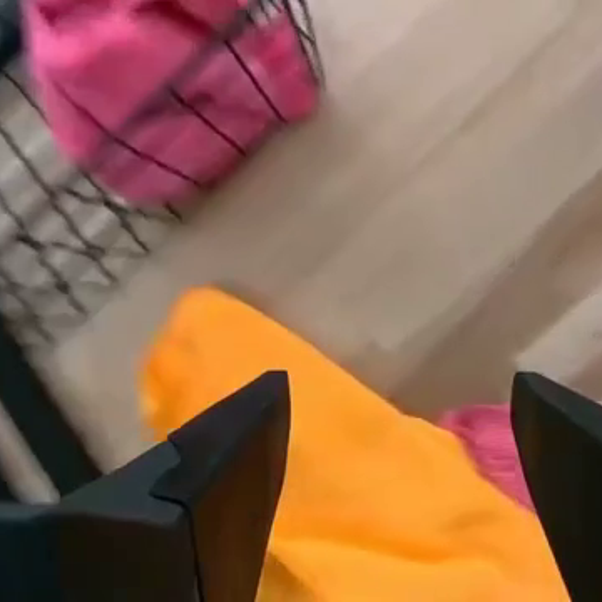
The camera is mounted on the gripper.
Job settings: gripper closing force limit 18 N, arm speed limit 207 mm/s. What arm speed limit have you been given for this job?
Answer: 207 mm/s
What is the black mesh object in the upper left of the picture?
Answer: A wire basket
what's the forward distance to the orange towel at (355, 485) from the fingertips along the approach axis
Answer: Around 121 mm.
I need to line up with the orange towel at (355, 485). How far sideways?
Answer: 12 mm to the left.
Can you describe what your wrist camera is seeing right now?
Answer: I see a bright orange cloth between my two dark gripper fingers, with a bit of pink fabric beside it. A black wire basket holding more pink fabric is at the upper left. Everything is over a pale, wood-like surface, and the view is somewhat blurry.
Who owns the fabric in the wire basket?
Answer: I can't tell who owns it from the photo.
